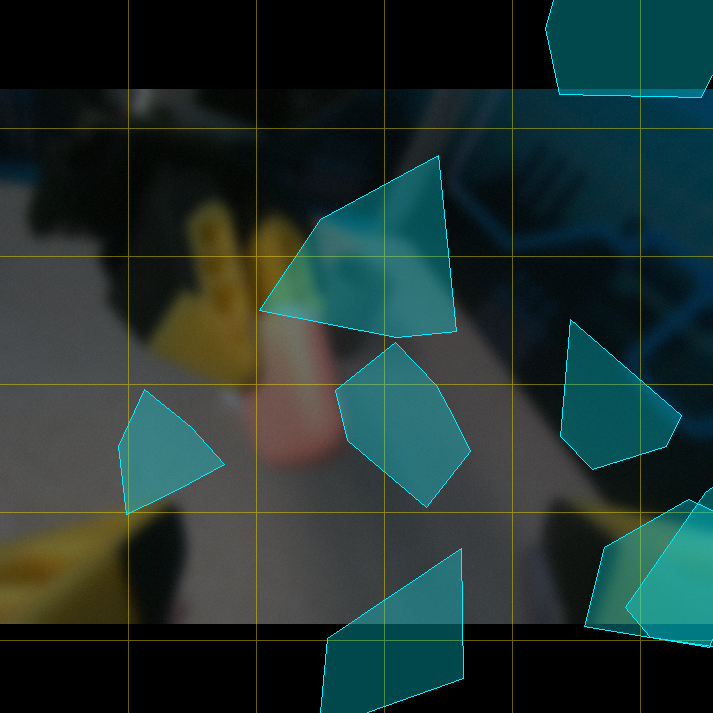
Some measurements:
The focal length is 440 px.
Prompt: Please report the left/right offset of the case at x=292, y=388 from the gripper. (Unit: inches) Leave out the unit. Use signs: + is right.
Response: -1.0

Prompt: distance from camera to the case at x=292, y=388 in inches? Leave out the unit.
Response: 5.9

